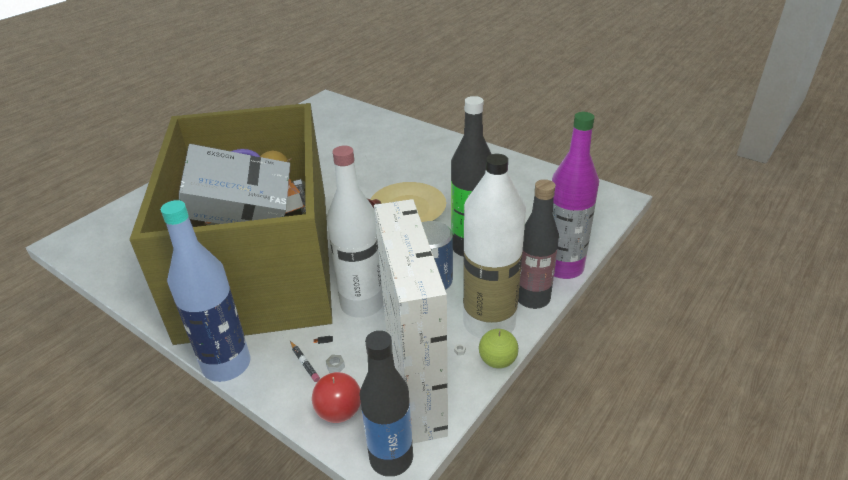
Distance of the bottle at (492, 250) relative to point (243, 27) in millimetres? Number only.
3698
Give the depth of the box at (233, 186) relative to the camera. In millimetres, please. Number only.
955
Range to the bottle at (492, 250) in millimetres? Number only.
897
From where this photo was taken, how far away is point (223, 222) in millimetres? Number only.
983
